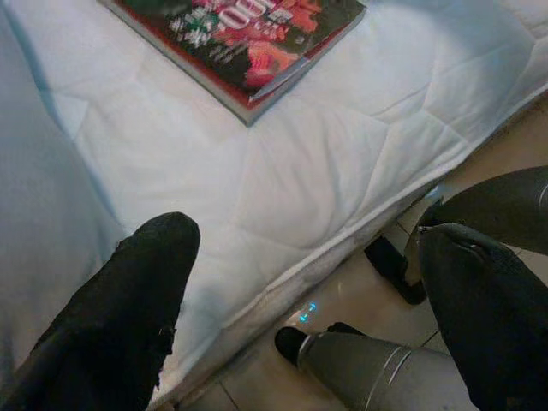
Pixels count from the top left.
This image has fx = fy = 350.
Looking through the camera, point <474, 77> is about 32 cm away.
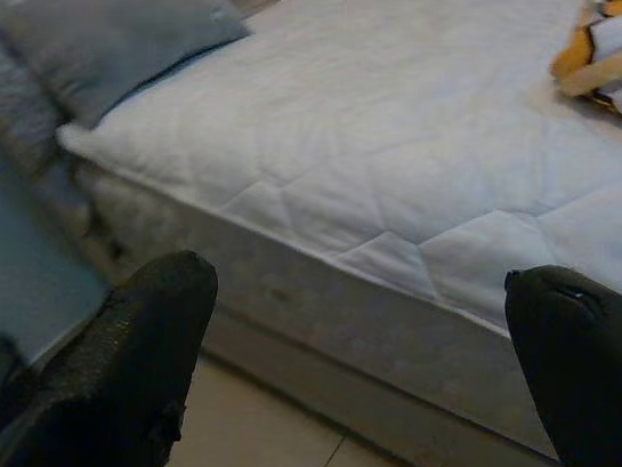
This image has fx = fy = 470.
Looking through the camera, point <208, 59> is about 93 cm away.
